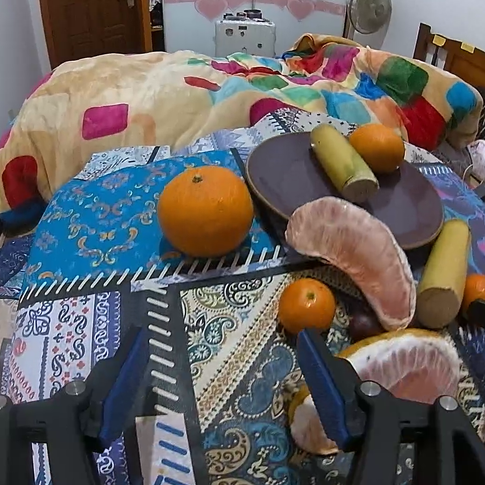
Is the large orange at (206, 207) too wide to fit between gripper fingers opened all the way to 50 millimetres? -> yes
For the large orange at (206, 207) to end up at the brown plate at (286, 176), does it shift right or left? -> right
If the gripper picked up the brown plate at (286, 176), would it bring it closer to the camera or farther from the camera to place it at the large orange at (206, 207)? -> closer
